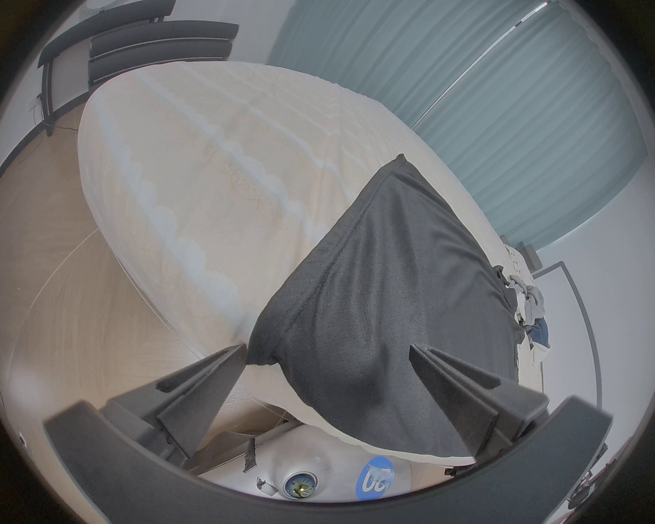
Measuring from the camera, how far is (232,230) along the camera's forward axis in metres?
0.098

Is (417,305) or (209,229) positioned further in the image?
(417,305)

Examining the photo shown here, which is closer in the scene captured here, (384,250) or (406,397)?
(406,397)

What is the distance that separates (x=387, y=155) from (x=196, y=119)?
31.4 centimetres

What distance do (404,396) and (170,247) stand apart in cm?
17.7

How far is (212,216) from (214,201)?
0.012 metres

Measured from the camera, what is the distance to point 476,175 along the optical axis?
1.093 m

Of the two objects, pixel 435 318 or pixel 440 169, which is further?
pixel 440 169

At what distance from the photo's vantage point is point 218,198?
0.100 meters

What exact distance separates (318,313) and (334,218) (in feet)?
0.260

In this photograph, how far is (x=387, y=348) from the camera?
109mm

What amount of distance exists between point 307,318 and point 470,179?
1765 millimetres

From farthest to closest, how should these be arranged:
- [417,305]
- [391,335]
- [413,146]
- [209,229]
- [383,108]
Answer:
[383,108] → [413,146] → [417,305] → [391,335] → [209,229]

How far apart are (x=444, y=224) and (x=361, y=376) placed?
0.958 feet

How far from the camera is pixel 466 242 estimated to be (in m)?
0.308

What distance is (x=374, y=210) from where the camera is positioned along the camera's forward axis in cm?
17.2

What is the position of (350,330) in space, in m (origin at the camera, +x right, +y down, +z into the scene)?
(0.015, 0.041, 0.103)

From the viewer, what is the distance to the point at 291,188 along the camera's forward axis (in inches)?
5.26

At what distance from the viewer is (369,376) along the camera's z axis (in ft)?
0.313

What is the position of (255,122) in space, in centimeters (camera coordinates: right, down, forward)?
(-7.6, -15.1, 15.2)

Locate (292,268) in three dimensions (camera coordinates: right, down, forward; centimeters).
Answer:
(-2.0, 0.4, 10.7)

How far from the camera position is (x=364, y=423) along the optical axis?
8.4 centimetres

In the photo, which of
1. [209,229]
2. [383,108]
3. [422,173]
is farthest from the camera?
[383,108]
